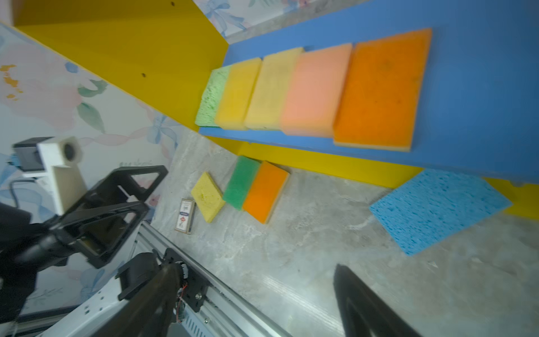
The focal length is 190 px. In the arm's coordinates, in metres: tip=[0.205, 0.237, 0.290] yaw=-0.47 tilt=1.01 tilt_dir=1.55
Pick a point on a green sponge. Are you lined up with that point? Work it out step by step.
Green sponge: pixel (246, 170)
Where the gripper would land if lowered vertically: (349, 260)
Gap right in the picture ≈ -0.194 m
Gap up in the picture ≈ 0.186 m
Picture right, in the arm's axes = (cos(yaw), sin(yaw)) = (cos(-0.47), sin(-0.47)) = (0.892, -0.453)
Picture up, in the arm's axes = (-sin(yaw), cos(yaw)) = (0.453, 0.892)
Move = gap right × picture right + gap up × picture up = -0.194 × (0.892, -0.453) + 0.186 × (0.453, 0.892) = (-0.089, 0.254) m
Target = tip + move = (0.205, 0.237) + (-0.089, 0.254) = (0.116, 0.491) m
Distance to move = √((-0.089)² + 0.254²) = 0.269 m
Lined up (within 0.02 m)? 0.269 ≥ 0.02, so no
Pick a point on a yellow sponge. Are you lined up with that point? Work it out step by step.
Yellow sponge: pixel (268, 98)
Where the gripper would land if lowered vertically: (349, 260)
Gap right in the picture ≈ -0.045 m
Gap up in the picture ≈ 0.207 m
Picture right, in the arm's axes = (cos(yaw), sin(yaw)) = (cos(-0.47), sin(-0.47)) = (0.892, -0.453)
Picture up, in the arm's axes = (-sin(yaw), cos(yaw)) = (0.453, 0.892)
Move = gap right × picture right + gap up × picture up = -0.045 × (0.892, -0.453) + 0.207 × (0.453, 0.892) = (0.054, 0.205) m
Target = tip + move = (0.205, 0.237) + (0.054, 0.205) = (0.259, 0.442) m
Distance to move = √(0.054² + 0.205²) = 0.212 m
Lined up (within 0.02 m)? 0.212 ≥ 0.02, so no
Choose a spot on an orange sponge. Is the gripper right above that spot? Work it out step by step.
Orange sponge: pixel (272, 177)
Where the gripper would land if lowered vertically: (349, 260)
Gap right in the picture ≈ -0.123 m
Gap up in the picture ≈ 0.154 m
Picture right, in the arm's axes = (cos(yaw), sin(yaw)) = (cos(-0.47), sin(-0.47)) = (0.892, -0.453)
Picture up, in the arm's axes = (-sin(yaw), cos(yaw)) = (0.453, 0.892)
Move = gap right × picture right + gap up × picture up = -0.123 × (0.892, -0.453) + 0.154 × (0.453, 0.892) = (-0.040, 0.193) m
Target = tip + move = (0.205, 0.237) + (-0.040, 0.193) = (0.165, 0.430) m
Distance to move = √((-0.040)² + 0.193²) = 0.197 m
Lined up (within 0.02 m)? 0.197 ≥ 0.02, so no
